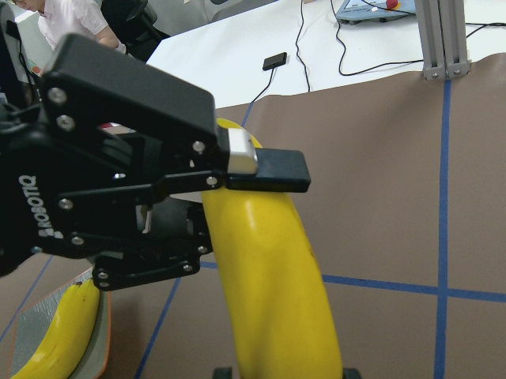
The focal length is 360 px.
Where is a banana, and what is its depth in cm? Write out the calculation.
Pixel: (57, 357)
Endpoints: (49, 327), (85, 350)
Apparent span = sqrt((85 - 49)**2 + (350 - 327)**2) = 43 px
True span ~ 6.8 cm
Depth = focal length * true span / apparent span = 360 * 6.8 / 43 = 56.9 cm
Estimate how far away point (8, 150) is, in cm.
16.5
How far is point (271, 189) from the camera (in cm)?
18.9
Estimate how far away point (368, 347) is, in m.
0.423
